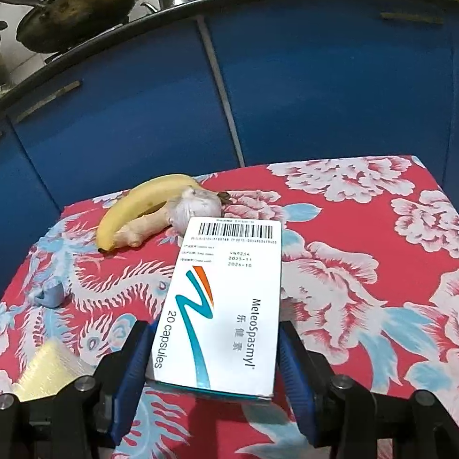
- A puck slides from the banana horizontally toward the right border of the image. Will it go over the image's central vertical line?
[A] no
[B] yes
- B
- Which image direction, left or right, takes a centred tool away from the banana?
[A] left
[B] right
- B
